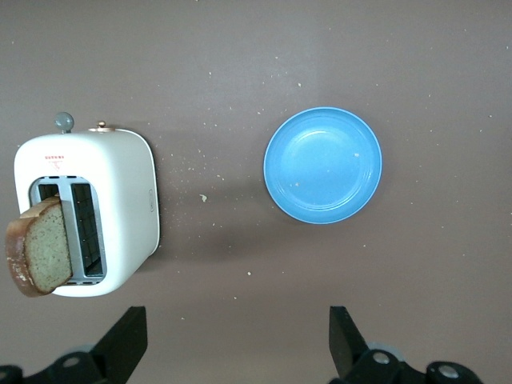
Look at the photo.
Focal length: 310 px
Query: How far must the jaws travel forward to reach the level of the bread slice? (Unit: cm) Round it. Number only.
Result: 19
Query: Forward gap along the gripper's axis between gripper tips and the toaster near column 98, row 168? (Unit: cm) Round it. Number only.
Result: 23
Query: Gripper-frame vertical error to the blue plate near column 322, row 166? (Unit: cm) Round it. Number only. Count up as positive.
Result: 8
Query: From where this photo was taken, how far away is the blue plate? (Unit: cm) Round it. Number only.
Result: 54
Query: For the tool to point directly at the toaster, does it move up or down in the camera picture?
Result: up
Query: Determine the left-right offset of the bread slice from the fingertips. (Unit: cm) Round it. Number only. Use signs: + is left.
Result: 24
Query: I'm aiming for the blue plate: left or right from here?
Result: right
